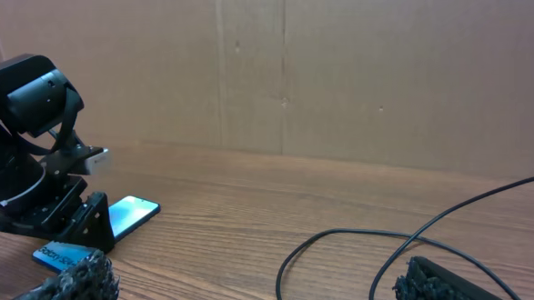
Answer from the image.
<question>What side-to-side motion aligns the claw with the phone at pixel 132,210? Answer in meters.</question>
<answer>0.204 left</answer>
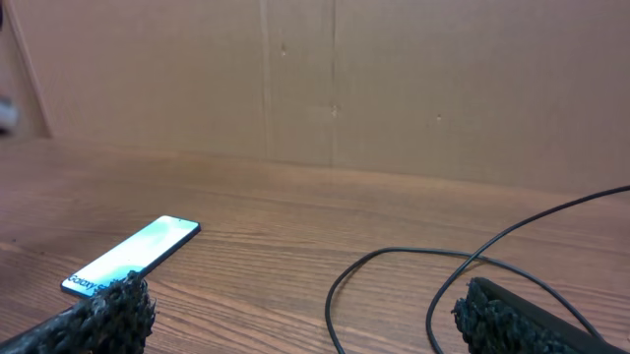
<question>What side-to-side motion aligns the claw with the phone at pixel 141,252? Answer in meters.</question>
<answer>0.219 left</answer>
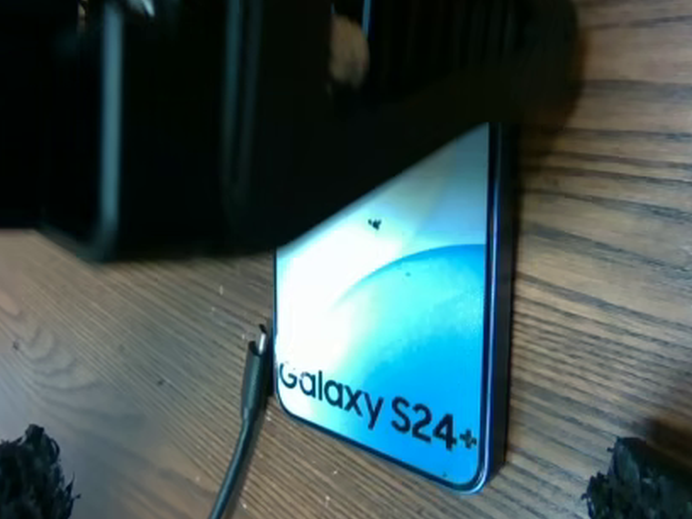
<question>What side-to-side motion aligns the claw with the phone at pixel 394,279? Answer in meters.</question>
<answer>0.012 right</answer>
